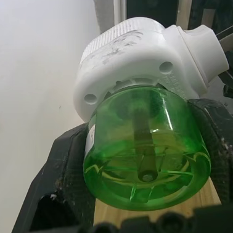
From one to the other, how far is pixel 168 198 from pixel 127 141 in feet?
0.10

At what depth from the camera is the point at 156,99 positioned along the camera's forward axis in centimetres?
8.5

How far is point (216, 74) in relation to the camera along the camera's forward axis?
0.10 m

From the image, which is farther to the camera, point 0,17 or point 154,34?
point 0,17

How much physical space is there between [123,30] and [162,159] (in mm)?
60

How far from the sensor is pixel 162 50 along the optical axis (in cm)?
9.1

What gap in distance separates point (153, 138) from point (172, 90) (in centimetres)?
3.3

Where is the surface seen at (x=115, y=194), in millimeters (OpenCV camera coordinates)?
(0, 27, 85)

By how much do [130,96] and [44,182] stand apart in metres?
0.04

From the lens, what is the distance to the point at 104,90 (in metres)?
0.10

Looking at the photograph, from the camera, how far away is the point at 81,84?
0.10m

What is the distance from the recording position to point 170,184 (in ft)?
0.28

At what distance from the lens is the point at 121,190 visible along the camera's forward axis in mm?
85

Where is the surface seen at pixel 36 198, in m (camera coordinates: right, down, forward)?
(-0.021, 0.021, 0.064)

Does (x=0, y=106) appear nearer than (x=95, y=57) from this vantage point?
No

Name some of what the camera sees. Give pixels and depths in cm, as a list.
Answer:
- green bottle (147,153): 7.7 cm

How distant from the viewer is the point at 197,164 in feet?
0.25
